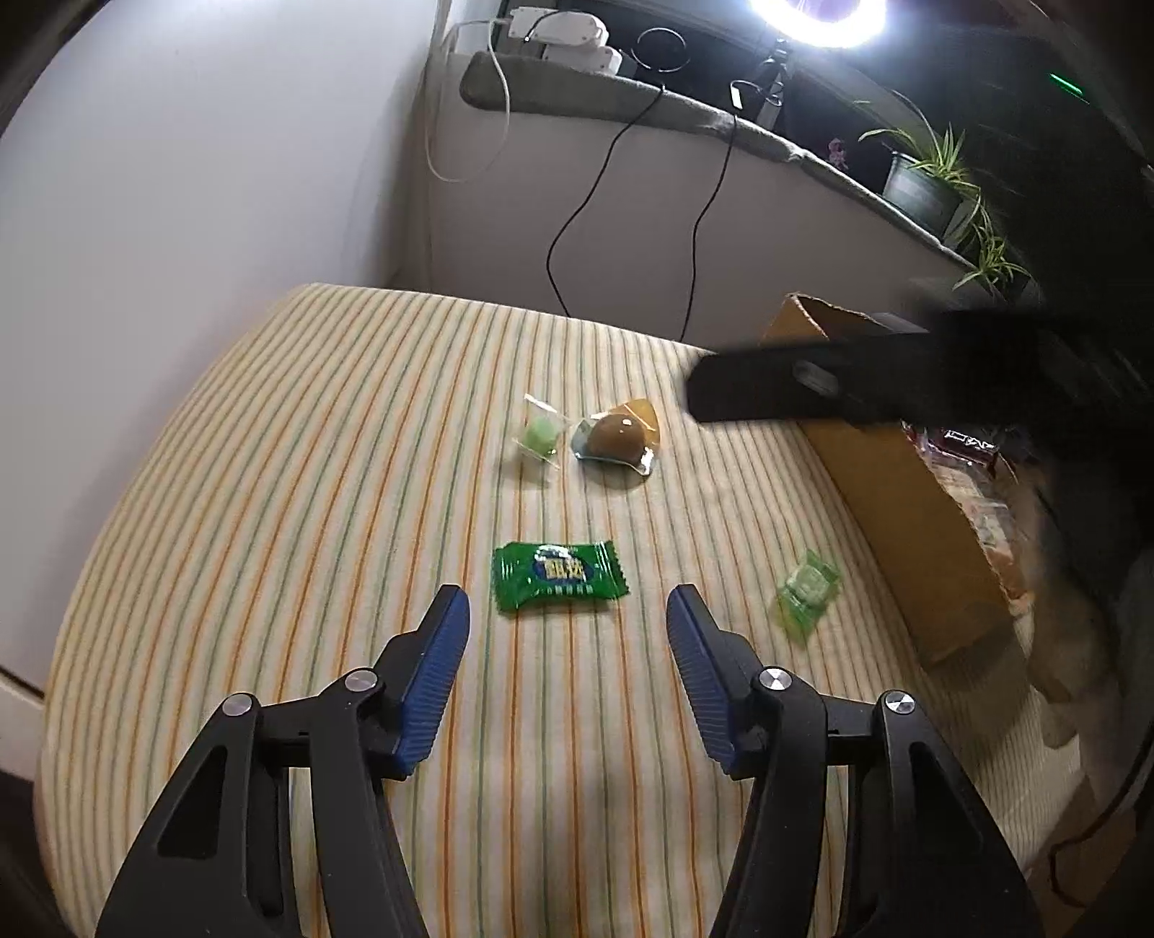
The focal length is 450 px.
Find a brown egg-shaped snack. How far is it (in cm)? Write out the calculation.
Location: (614, 438)
Edge pixels: (589, 433), (645, 443)
Size in the image = √((645 − 589)² + (443 − 433)²) = 57 px
True size ≈ 2.6 cm
Depth = focal length × true size ÷ size in the image = 450 × 2.6 ÷ 57 = 20.5 cm
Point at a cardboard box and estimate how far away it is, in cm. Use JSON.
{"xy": [943, 581], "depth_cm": 15.8}
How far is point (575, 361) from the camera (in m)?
0.248
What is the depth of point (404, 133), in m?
0.372
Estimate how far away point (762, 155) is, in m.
0.412
